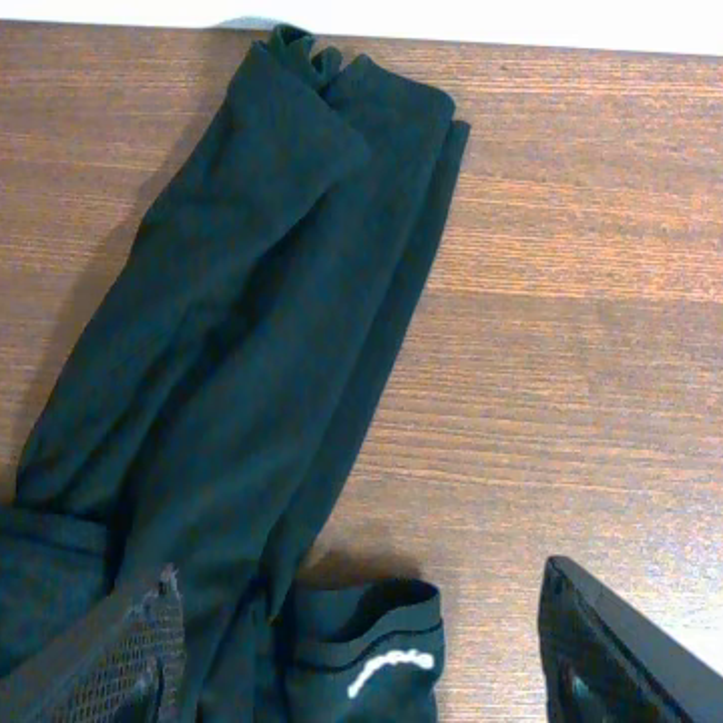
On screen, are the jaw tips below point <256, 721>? No.
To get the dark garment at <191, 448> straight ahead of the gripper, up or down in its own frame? Down.
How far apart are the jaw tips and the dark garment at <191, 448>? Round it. 10 in.
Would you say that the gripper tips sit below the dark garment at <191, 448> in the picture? Yes.
